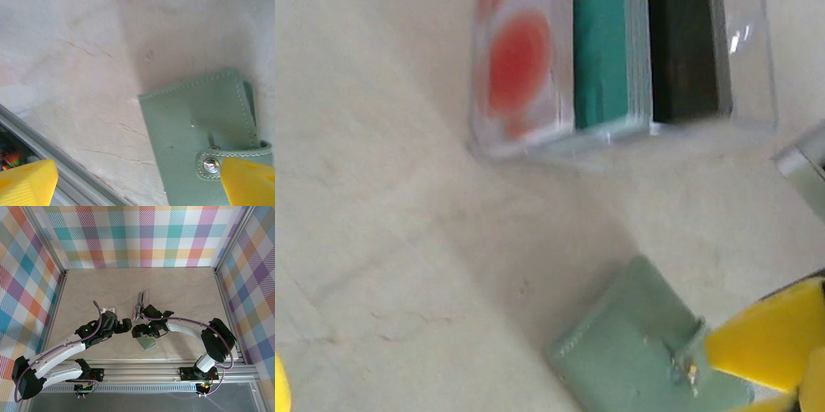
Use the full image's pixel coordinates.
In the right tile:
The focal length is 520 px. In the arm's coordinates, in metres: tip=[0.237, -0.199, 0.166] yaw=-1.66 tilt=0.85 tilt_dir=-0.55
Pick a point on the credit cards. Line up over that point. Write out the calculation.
Credit cards: at (602, 37)
Where the gripper would land: (385, 351)
Error right in the image ≈ 0.070 m
Error up in the image ≈ 0.132 m
Image right, in the arm's axes = (cos(yaw), sin(yaw)) = (cos(-1.66), sin(-1.66)) = (-0.089, -0.996)
Image up, in the arm's axes = (-sin(yaw), cos(yaw)) = (0.996, -0.089)
Move = error right × image right + error up × image up = 0.070 × (-0.089, -0.996) + 0.132 × (0.996, -0.089) = (0.125, -0.081) m
Target = tip + move = (0.237, -0.199) + (0.125, -0.081) = (0.362, -0.280) m
Distance to move = √(0.125² + (-0.081)²) = 0.149 m
Already lined up (within 0.02 m)? 0.149 ≥ 0.02, so no
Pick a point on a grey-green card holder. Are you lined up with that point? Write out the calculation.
Grey-green card holder: at (632, 359)
Where the gripper would land: (385, 351)
Error right in the image ≈ 0.112 m
Error up in the image ≈ -0.005 m
Image right, in the arm's axes = (cos(yaw), sin(yaw)) = (cos(-1.66), sin(-1.66)) = (-0.089, -0.996)
Image up, in the arm's axes = (-sin(yaw), cos(yaw)) = (0.996, -0.089)
Move = error right × image right + error up × image up = 0.112 × (-0.089, -0.996) + (-0.005) × (0.996, -0.089) = (-0.015, -0.111) m
Target = tip + move = (0.237, -0.199) + (-0.015, -0.111) = (0.222, -0.310) m
Distance to move = √((-0.015)² + (-0.111)²) = 0.112 m
Lined up (within 0.02 m)? 0.112 ≥ 0.02, so no
